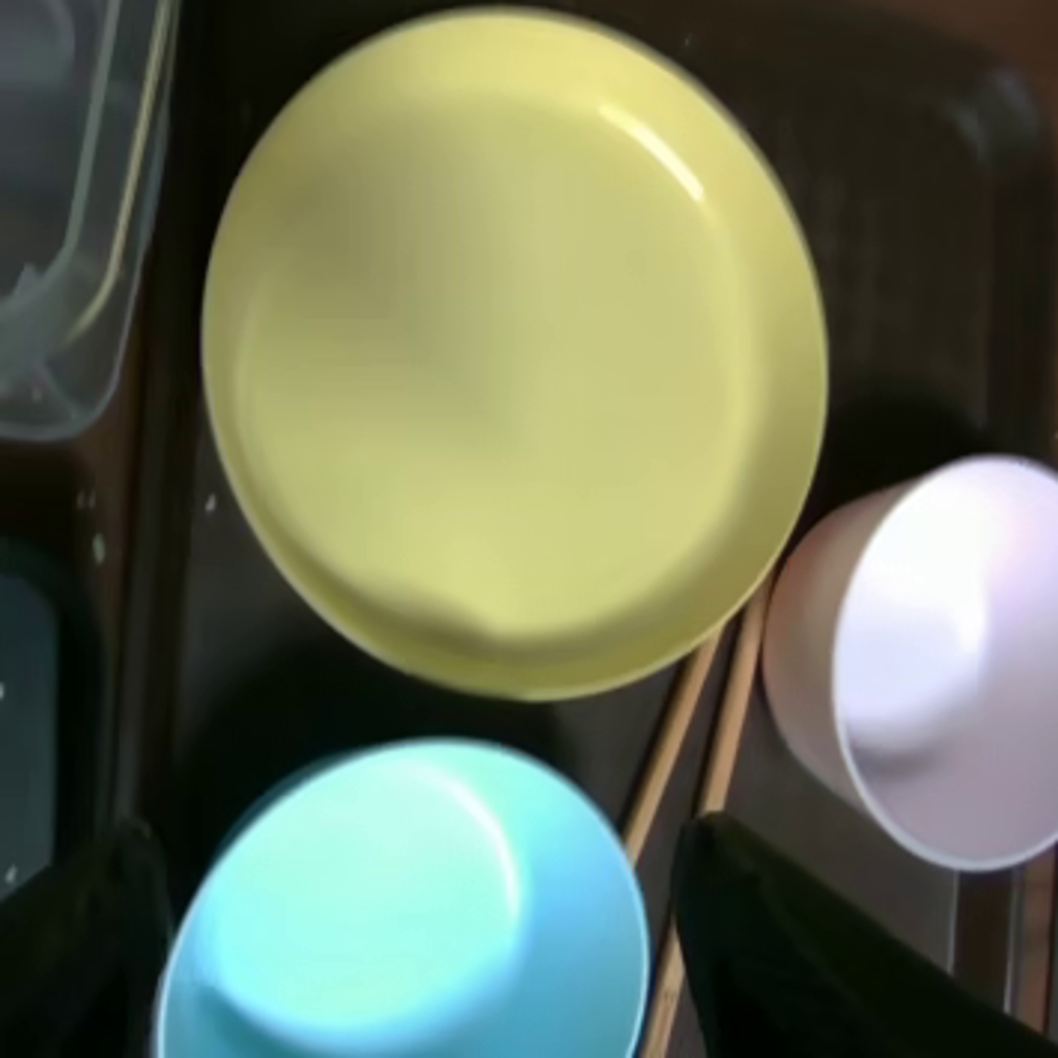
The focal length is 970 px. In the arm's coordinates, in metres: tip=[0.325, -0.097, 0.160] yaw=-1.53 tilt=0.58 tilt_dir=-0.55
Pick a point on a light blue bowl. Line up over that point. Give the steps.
Light blue bowl: pixel (415, 925)
Going straight down, the gripper lands at: (188, 664)
Gap right in the image ≈ 0.063 m
Gap up in the image ≈ -0.075 m
Image right, in the arm's axes = (cos(yaw), sin(yaw)) = (cos(-1.53), sin(-1.53)) = (0.041, -0.999)
Image up, in the arm's axes = (-sin(yaw), cos(yaw)) = (0.999, 0.041)
Move = gap right × image right + gap up × image up = 0.063 × (0.041, -0.999) + (-0.075) × (0.999, 0.041) = (-0.072, -0.066) m
Target = tip + move = (0.325, -0.097) + (-0.072, -0.066) = (0.253, -0.163) m
Distance to move = √((-0.072)² + (-0.066)²) = 0.098 m
Lined up before the move (within 0.02 m)? 0.098 ≥ 0.02, so no
